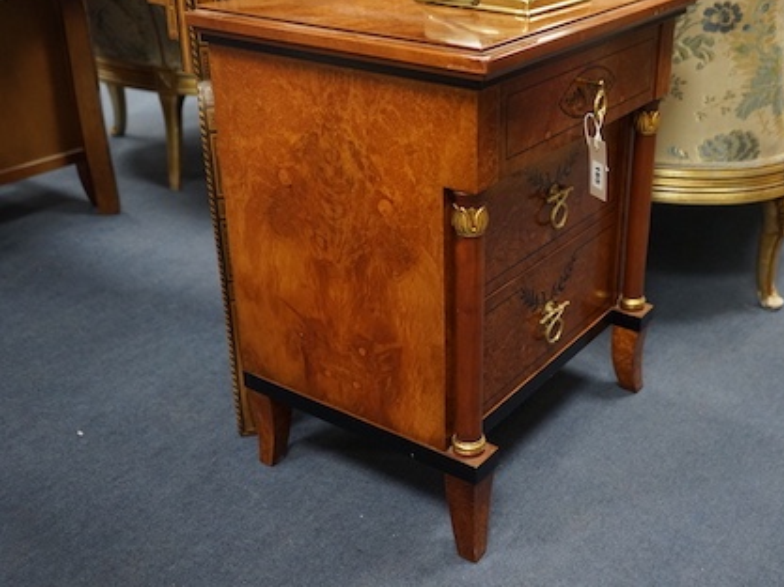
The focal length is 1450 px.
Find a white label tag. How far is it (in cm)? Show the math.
Pixel: (596, 158)
Edges: (591, 115), (600, 200)
Span in the image = sqrt((600 - 591)^2 + (200 - 115)^2) = 85 px
Physical span: about 9.9 cm
Depth = focal length * physical span / span in the image = 1450 * 9.9 / 85 = 168.9 cm
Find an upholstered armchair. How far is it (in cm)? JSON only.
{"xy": [136, 51], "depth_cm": 269.6}
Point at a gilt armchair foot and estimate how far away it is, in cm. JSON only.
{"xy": [773, 245], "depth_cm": 225.0}
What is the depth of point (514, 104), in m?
1.518
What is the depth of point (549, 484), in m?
1.834
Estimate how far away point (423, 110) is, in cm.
149.7
